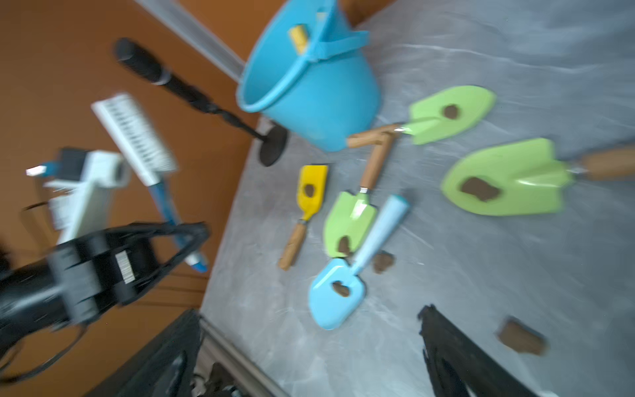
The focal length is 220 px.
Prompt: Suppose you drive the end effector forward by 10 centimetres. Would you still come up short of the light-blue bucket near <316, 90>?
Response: Yes

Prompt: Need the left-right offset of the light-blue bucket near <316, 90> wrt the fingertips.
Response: I'd say 0.5 centimetres right.

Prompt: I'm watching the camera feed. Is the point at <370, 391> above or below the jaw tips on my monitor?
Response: The point at <370, 391> appears below the jaw tips in the camera image.

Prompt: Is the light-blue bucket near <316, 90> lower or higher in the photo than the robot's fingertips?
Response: In the photo, the light-blue bucket near <316, 90> appears higher than the robot's fingertips.

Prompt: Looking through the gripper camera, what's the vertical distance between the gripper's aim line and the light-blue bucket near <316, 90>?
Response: Jog 7.1 centimetres up.

